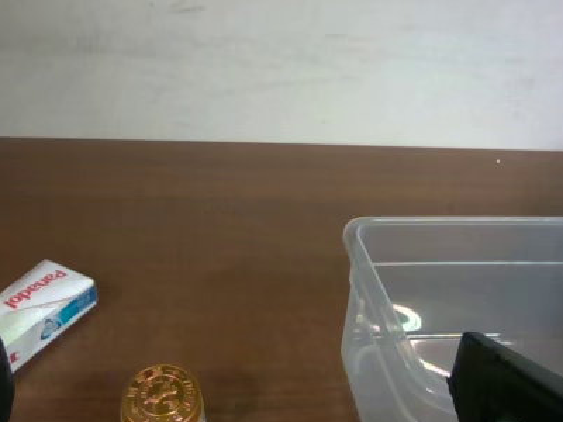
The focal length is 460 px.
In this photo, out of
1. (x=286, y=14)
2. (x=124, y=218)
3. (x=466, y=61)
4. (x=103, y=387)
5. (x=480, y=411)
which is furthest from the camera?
(x=466, y=61)

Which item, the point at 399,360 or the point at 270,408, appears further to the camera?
the point at 270,408

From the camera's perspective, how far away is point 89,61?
1.849ft

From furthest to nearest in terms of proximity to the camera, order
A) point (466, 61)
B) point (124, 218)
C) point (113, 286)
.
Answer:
point (466, 61), point (124, 218), point (113, 286)

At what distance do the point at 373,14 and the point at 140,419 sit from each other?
53.5 centimetres

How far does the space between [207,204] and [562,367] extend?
0.333m

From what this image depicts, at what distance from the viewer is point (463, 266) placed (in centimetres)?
31.8

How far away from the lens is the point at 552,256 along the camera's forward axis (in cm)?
32.2

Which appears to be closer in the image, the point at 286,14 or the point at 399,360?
the point at 399,360

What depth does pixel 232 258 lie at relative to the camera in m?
0.411

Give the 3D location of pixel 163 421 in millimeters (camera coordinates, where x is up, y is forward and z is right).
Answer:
(-99, 213, -56)

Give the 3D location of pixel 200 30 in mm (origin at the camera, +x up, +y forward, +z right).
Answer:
(228, 563, -103)

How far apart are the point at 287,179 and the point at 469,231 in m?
0.281

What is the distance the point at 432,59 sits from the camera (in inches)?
24.32

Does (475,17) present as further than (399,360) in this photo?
Yes

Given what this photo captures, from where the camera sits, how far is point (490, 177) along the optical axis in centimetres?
60.8

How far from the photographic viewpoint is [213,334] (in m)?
0.329

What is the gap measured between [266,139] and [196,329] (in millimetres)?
370

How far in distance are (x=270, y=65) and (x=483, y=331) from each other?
40.5cm

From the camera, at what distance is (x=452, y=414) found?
195mm

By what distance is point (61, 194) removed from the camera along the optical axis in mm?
478

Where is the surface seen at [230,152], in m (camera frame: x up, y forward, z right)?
(0.078, 0.609, -0.070)

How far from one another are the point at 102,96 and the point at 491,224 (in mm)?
497
